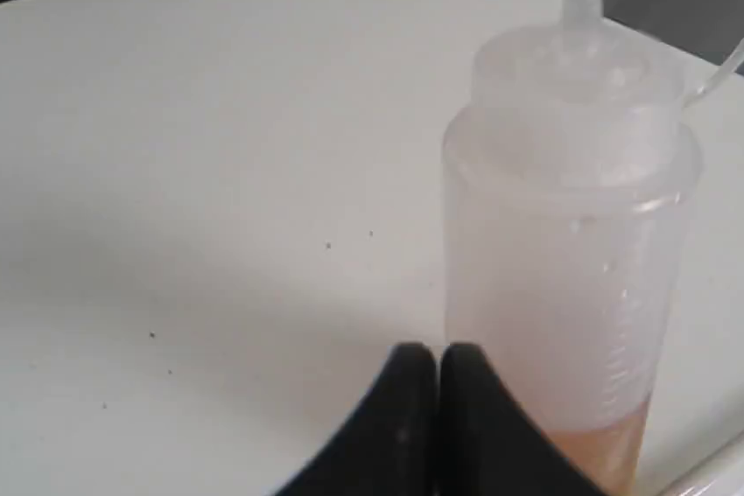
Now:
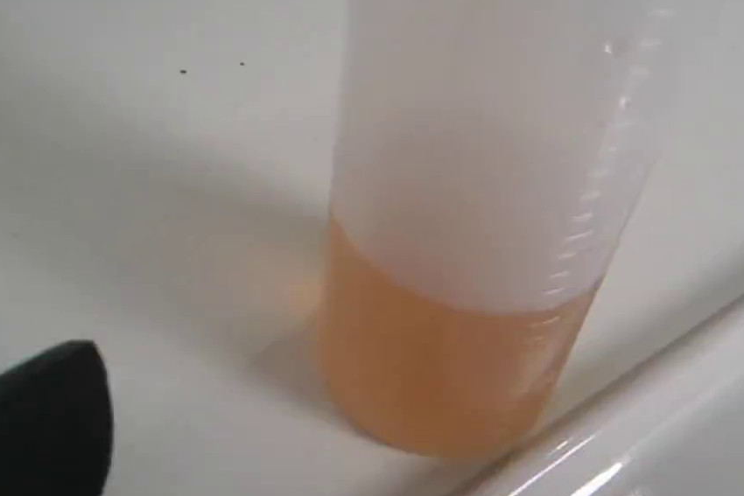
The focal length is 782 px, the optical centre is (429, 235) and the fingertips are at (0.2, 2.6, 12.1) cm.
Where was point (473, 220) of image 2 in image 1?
[542, 372]
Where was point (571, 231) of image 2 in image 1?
[609, 373]
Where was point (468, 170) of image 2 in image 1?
[533, 341]
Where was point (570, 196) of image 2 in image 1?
[603, 352]
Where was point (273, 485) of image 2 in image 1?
out of view
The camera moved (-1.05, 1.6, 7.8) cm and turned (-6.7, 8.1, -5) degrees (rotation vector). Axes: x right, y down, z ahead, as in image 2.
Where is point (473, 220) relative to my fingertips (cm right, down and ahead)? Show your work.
In image 1: (542, 372)
Lens distortion: small
With the camera's turn undone = (542, 372) rotated by (6.7, -8.1, 5) degrees = (422, 283)
Parallax in y = 283 - 220 = 63 px
Pixels from centre = 283 - 235 = 48 px
Depth = (focal length × move down - pixels from centre × move ahead) / parallax = (782 × 1.6 - 48 × 7.8) / 63 = (1251.2 - 374.4) / 63 = 876.8 / 63 = 13.9 cm
Right of the camera = (x - centre x) × depth / focal length = (473 - 429) × 13.9 / 782 = 0.8 cm
Down from the camera = (y - centre y) × depth / focal length = (220 - 235) × 13.9 / 782 = -0.3 cm
From the fingertips = (right, down, depth) - fingertips = (0.8, -0.3, 13.9) - (0.2, 2.6, 12.1) = (0.6, -2.9, 1.8) cm
Between the fingers? no
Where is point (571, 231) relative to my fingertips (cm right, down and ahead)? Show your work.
In image 1: (609, 373)
Lens distortion: small
With the camera's turn undone = (609, 373) rotated by (6.7, -8.1, 5) degrees = (486, 288)
Parallax in x = 486 - 571 = -85 px
Pixels from centre = 486 - 429 = 57 px
Depth = (focal length × move right - pixels from centre × move ahead) / parallax = (782 × (-1.05) - 57 × 7.8) / (-85) = (-821.1 - 444.6) / (-85) = -1265.7 / (-85) = 14.9 cm
Right of the camera = (x - centre x) × depth / focal length = (571 - 429) × 14.9 / 782 = 2.7 cm
Down from the camera = (y - centre y) × depth / focal length = (231 - 235) × 14.9 / 782 = -0.1 cm
From the fingertips = (right, down, depth) - fingertips = (2.7, -0.1, 14.9) - (0.2, 2.6, 12.1) = (2.5, -2.7, 2.8) cm
Between the fingers? no
